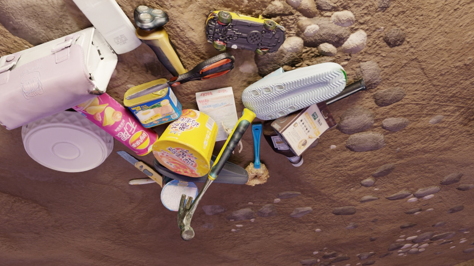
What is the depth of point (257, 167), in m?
0.93
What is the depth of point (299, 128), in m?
0.78
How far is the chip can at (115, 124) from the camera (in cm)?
75.7
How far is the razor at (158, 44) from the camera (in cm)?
64.7
